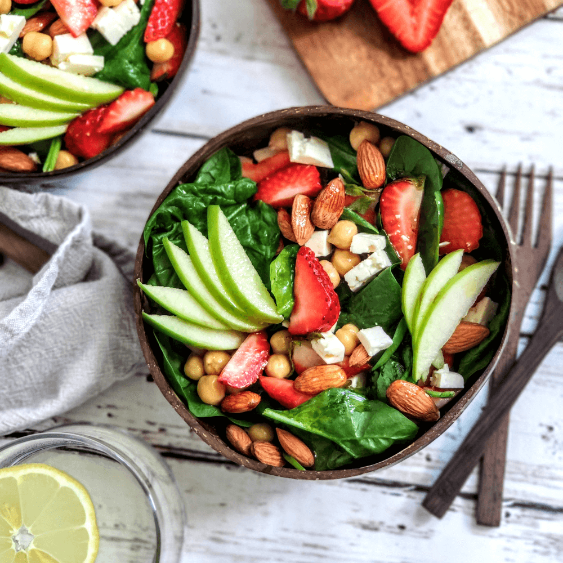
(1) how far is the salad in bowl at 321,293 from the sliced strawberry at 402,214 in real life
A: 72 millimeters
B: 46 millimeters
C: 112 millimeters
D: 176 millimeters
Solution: B
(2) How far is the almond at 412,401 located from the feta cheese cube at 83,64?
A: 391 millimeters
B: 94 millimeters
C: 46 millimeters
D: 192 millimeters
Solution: D
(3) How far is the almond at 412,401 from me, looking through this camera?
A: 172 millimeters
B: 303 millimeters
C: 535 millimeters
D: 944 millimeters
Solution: B
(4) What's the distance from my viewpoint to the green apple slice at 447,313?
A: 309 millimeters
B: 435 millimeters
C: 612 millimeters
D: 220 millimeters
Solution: A
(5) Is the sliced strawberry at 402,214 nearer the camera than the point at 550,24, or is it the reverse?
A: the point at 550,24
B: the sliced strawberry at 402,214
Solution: B
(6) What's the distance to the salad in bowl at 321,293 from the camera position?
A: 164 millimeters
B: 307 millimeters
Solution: B
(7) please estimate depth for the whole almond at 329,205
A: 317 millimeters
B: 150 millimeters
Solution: A
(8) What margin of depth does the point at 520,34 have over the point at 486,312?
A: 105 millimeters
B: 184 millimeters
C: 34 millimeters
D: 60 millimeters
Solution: D
